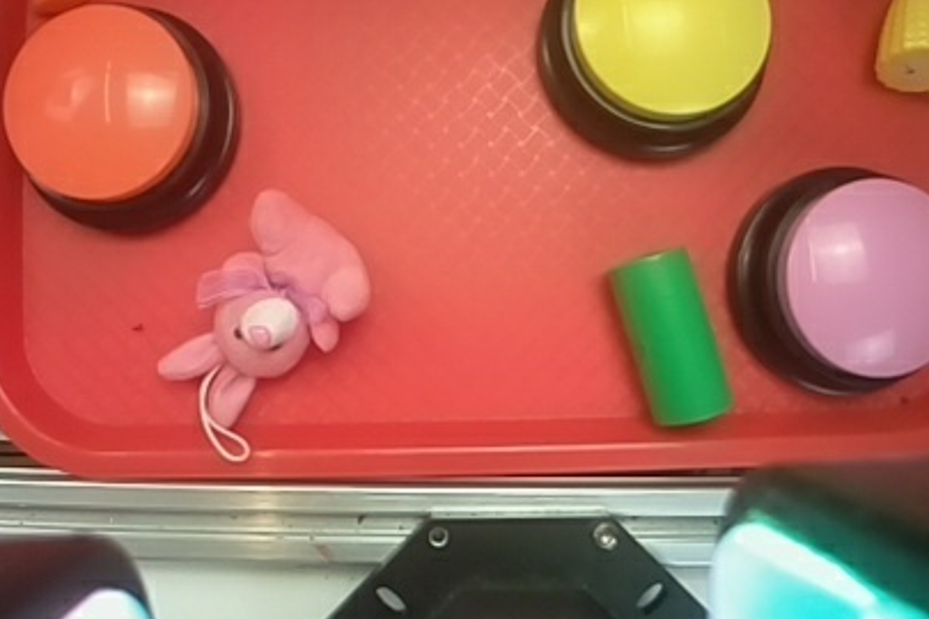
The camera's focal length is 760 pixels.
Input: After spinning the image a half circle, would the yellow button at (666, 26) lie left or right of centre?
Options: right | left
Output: left
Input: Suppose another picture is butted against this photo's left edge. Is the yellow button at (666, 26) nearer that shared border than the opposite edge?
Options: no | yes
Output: no
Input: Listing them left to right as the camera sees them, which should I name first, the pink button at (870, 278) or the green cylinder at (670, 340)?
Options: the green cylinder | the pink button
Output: the green cylinder
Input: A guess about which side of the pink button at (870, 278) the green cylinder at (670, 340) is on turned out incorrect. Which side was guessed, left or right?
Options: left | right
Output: right
